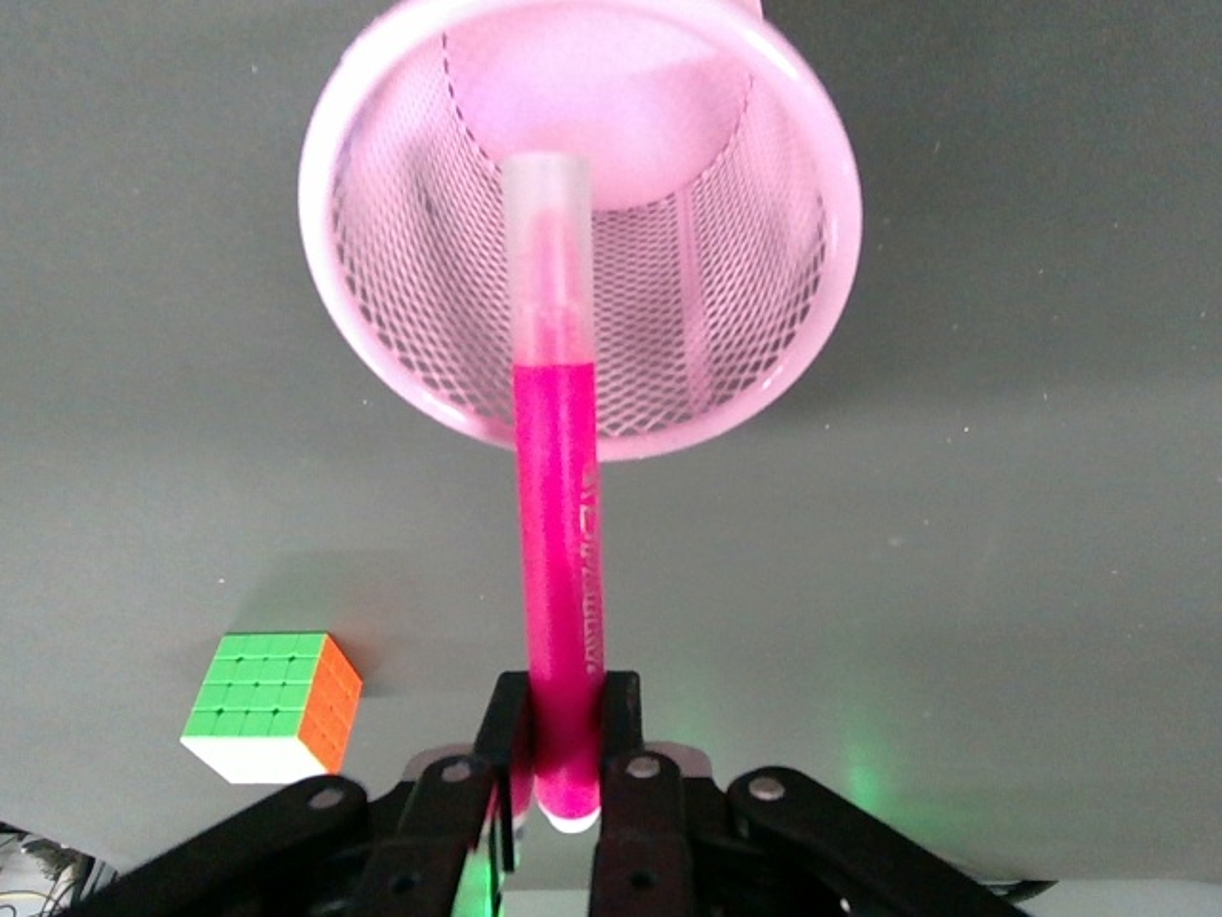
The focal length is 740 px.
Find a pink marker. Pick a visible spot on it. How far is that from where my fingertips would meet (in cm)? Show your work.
Where the fingertips would meet: at (570, 746), depth: about 16.4 cm
Pink marker: at (545, 182), depth: about 12.4 cm
Ahead = object depth - fingertip depth = 12.4 - 16.4 = -4.0 cm
Right of the fingertips: about -0.2 cm
Down from the fingertips: about -11.0 cm
Total distance = sqrt(ahead^2 + right^2 + down^2) = sqrt((-4.0)^2 + (-0.2)^2 + (-11.0)^2) = 11.7 cm
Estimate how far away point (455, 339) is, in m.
0.155
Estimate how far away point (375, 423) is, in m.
0.283
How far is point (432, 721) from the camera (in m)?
0.479
